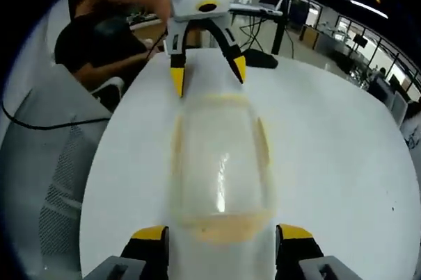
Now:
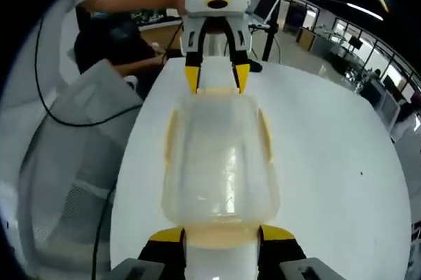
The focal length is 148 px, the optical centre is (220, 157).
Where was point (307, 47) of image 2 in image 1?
[312, 45]
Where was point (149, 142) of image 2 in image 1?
[110, 188]
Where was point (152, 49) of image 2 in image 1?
[144, 46]
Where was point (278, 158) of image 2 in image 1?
[312, 215]
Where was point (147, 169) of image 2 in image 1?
[109, 234]
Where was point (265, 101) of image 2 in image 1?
[289, 111]
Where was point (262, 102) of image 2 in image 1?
[285, 113]
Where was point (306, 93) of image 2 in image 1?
[334, 99]
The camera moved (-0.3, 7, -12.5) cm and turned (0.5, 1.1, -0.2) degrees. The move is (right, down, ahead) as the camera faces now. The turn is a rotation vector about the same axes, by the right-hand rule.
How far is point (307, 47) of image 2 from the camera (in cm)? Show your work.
In image 1: (312, 45)
Lens distortion: too large to triangulate
Depth by eye ≈ 282.3 cm
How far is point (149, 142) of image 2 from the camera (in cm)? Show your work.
In image 1: (110, 188)
Lens distortion: too large to triangulate
Depth by eye ≈ 27.0 cm
